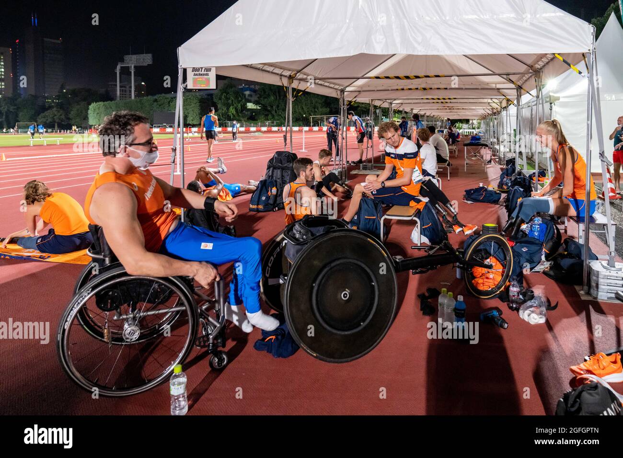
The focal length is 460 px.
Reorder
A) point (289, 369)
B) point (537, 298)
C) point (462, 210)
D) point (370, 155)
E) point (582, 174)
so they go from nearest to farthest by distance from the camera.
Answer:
point (289, 369), point (537, 298), point (582, 174), point (462, 210), point (370, 155)

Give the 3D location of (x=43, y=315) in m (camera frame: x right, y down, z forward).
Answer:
(-2.38, 0.77, 4.11)

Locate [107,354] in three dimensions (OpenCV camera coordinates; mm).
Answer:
(-1485, 910, 3371)

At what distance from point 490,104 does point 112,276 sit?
2116cm

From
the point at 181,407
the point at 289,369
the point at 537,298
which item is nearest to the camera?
the point at 181,407

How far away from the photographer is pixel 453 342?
11.8ft

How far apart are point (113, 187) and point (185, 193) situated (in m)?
0.84

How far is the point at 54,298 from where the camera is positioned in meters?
4.51

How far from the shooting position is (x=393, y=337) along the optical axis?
3.74 m

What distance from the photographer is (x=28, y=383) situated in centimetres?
299

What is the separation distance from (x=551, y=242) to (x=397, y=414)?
3826 millimetres

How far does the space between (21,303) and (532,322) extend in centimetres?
463

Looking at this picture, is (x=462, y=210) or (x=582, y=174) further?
(x=462, y=210)

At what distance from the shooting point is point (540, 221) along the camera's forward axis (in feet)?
18.1

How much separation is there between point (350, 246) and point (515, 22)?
3.18m

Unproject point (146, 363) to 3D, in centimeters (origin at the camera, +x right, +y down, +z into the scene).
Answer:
(-115, 94, 325)

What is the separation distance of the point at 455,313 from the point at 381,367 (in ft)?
3.35

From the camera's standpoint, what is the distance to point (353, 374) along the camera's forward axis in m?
3.11

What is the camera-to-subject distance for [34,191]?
17.3ft

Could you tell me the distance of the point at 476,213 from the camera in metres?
9.05

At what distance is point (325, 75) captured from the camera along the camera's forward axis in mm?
10570

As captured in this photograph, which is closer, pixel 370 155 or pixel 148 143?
pixel 148 143
